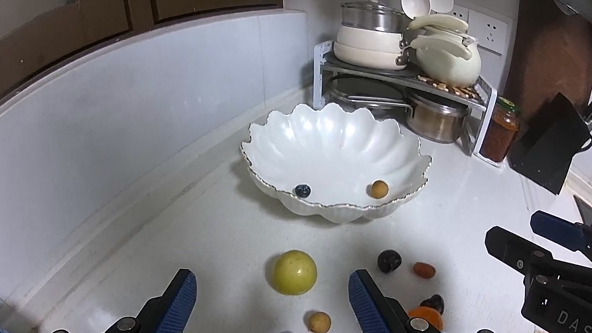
Query: If the gripper fingers can only open to 10 centimeters, is the yellow-green round fruit seen at column 295, row 275 narrow enough to fit between them?
Result: yes
Query: When the yellow-green round fruit seen at column 295, row 275 is moved to the white scalloped bowl seen at column 334, row 150, is the motion up or down in the image?
Result: up
Query: Camera-relative depth: does the yellow-green round fruit seen at column 295, row 275 move closer or farther to get to the white scalloped bowl seen at column 334, row 150?
Result: farther
